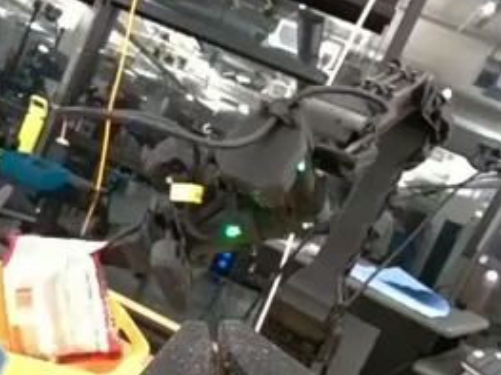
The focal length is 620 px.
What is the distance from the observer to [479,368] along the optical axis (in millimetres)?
1171

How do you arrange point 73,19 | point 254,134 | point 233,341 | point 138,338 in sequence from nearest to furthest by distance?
point 233,341 < point 254,134 < point 138,338 < point 73,19

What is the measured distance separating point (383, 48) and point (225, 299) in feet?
5.268

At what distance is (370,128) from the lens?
1.833ft

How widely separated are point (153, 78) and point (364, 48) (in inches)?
46.17

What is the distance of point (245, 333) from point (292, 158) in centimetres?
37.4

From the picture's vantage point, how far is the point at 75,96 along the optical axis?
3453 mm

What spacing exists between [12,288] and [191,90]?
3.138 meters

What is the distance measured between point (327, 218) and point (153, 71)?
315.2 centimetres

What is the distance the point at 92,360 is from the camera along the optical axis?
0.531m

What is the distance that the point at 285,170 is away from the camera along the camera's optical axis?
465mm

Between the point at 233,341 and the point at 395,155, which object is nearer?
the point at 233,341

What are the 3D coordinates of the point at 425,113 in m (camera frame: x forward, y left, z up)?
(0.734, -0.190, 0.081)

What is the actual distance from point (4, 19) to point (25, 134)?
1429 millimetres

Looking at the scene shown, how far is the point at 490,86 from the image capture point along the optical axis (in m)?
3.712

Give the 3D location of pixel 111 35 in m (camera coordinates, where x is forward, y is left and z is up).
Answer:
(3.492, 0.797, 0.864)

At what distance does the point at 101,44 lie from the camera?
347.4cm

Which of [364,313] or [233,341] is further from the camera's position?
[364,313]

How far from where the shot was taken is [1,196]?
2.933 meters

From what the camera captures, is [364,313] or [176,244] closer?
[176,244]

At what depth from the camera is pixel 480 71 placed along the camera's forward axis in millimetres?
3708

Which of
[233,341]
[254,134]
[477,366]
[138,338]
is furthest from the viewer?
[477,366]

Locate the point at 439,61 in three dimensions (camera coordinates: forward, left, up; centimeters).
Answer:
(369.7, -102.4, 69.0)
